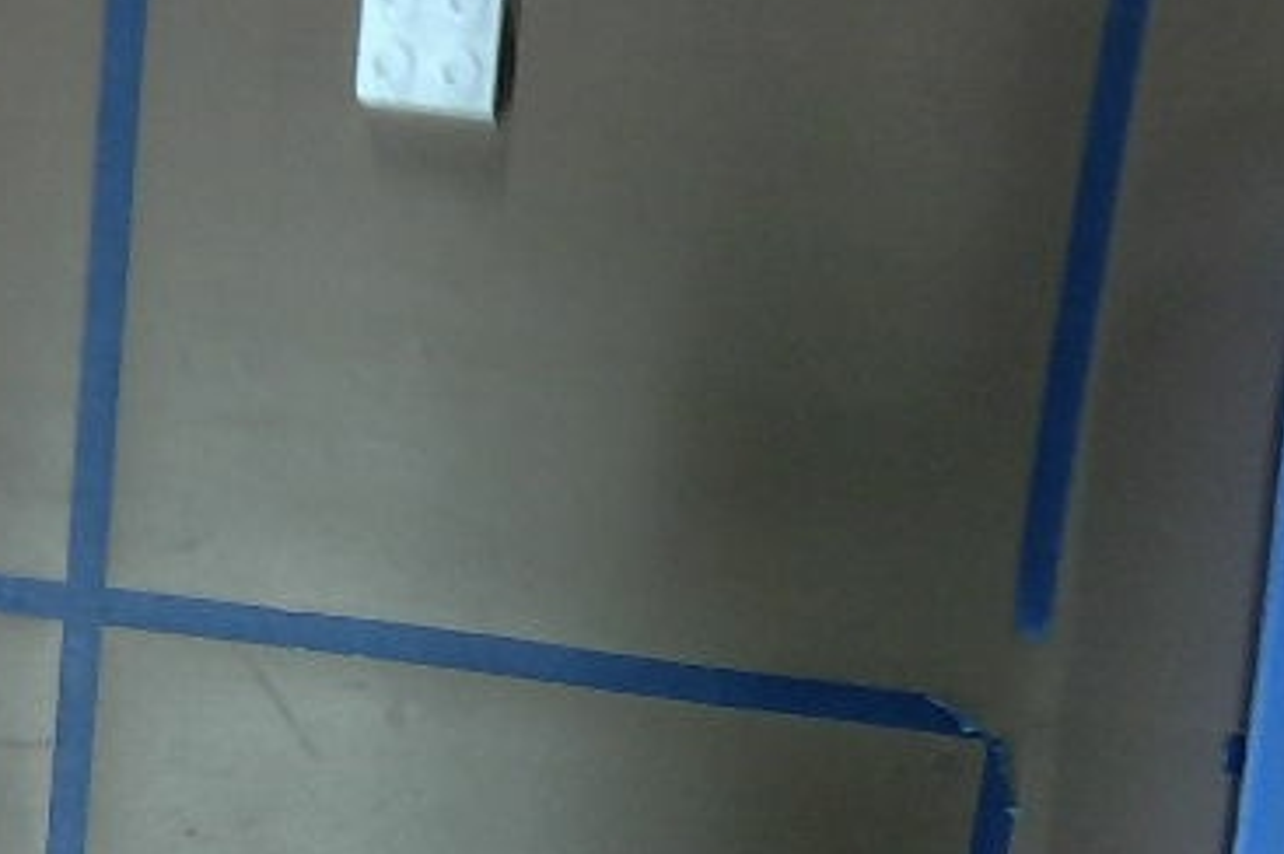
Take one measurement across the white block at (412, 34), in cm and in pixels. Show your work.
Real span ≈ 3.0 cm
Edges: (362, 30), (501, 43)
Apparent span = √((501 − 362)² + (43 − 30)²) = 140 px
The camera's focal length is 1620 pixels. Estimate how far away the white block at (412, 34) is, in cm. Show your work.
Distance from the camera = focal length × real span ÷ apparent span = 1620 × 3.0 ÷ 140 = 34.7 cm
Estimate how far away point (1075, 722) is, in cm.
37.0
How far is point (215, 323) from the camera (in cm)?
35.9
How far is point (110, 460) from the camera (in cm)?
36.4
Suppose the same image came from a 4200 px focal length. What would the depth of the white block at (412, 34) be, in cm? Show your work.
Distance from the camera = focal length × real span ÷ apparent span = 4200 × 3.0 ÷ 140 = 90.0 cm
